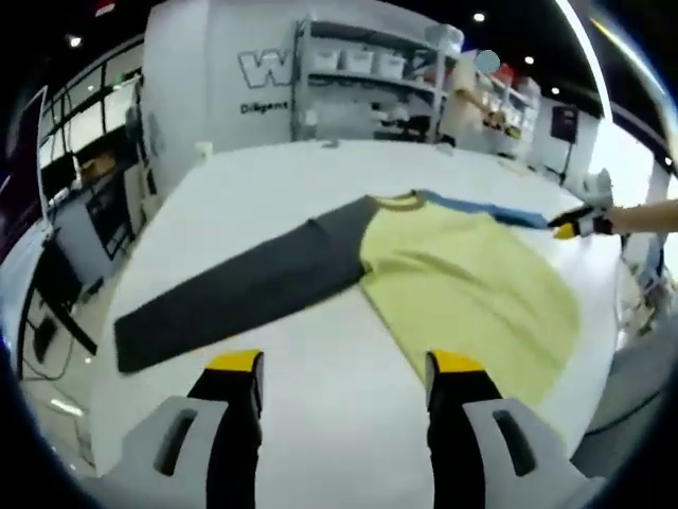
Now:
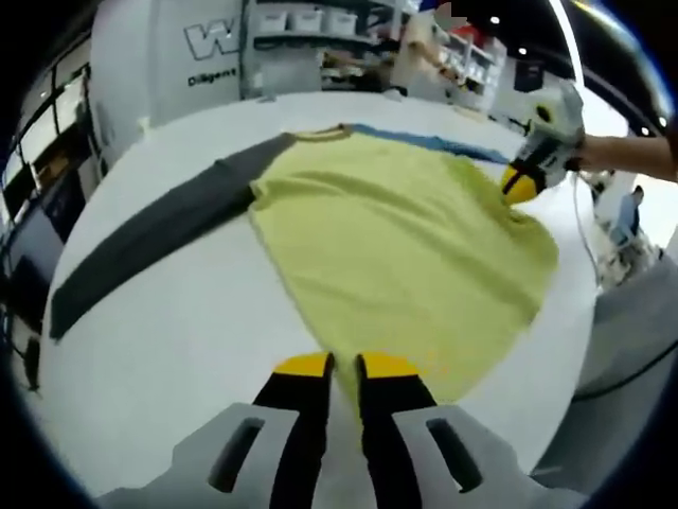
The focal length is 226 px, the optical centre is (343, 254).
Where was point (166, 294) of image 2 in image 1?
hidden
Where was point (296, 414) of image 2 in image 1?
on the gripper
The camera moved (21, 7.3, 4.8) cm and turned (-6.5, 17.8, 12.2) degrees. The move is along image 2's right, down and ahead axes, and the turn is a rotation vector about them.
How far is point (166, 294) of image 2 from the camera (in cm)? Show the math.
In image 1: hidden, so can't triangulate
Depth by eye ≈ 13.6 cm
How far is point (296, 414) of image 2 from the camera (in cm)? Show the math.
In image 1: it moves with the camera, so can't triangulate
Depth by eye ≈ 6.1 cm
